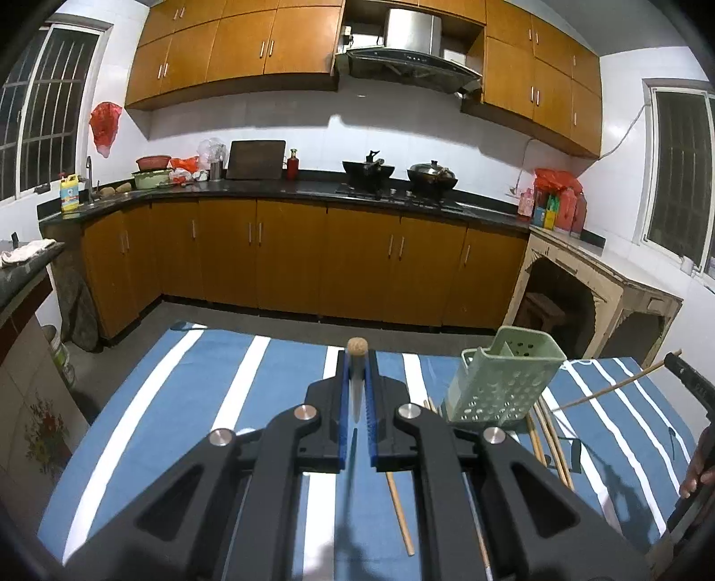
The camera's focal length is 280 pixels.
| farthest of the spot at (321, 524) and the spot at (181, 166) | the spot at (181, 166) |
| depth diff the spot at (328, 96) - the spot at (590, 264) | 0.73 metres |
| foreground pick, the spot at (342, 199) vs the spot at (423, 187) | the spot at (342, 199) |
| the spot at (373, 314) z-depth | 1.67 metres |
